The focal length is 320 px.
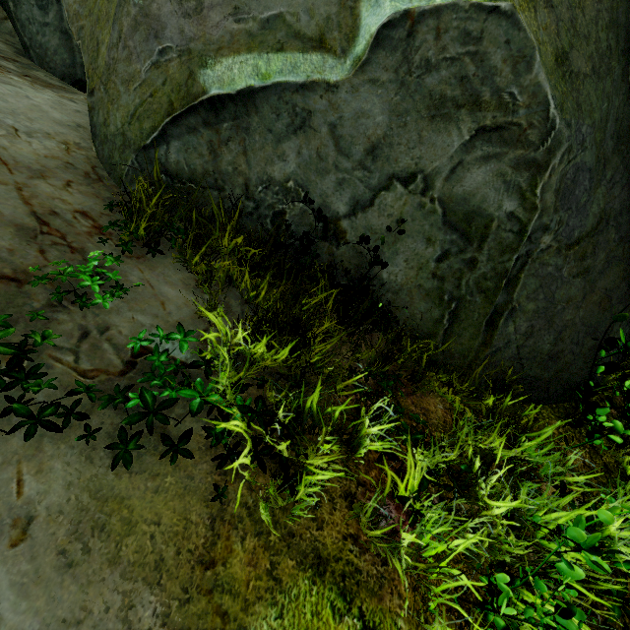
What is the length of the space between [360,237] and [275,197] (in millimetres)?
910

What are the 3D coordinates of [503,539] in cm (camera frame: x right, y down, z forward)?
(106, 126, 177)

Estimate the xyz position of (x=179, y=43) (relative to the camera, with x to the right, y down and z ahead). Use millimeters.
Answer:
(-1090, -2184, 2537)

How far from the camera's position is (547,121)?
2150 millimetres

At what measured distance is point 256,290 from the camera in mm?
2404

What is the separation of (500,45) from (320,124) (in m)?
1.26

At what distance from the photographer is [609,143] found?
2.65 metres

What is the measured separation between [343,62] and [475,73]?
0.93 metres

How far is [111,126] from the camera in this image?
108 inches

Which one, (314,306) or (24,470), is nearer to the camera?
(24,470)

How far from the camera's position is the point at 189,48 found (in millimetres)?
2531

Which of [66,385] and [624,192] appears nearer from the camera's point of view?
[66,385]

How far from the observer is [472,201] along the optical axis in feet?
8.39

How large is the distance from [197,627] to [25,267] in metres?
2.09

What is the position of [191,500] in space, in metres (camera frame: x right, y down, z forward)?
(-0.59, 0.89, 1.51)

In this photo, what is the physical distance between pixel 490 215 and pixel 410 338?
1.18 m

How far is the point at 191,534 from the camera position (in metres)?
1.43

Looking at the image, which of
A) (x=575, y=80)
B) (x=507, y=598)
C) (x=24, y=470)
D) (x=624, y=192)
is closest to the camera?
(x=24, y=470)

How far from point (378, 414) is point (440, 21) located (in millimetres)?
2590

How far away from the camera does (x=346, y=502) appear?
178 centimetres

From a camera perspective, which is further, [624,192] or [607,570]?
[624,192]

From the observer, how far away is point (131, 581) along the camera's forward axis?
1.29 metres

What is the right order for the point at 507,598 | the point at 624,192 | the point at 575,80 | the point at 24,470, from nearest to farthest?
the point at 24,470 → the point at 507,598 → the point at 575,80 → the point at 624,192
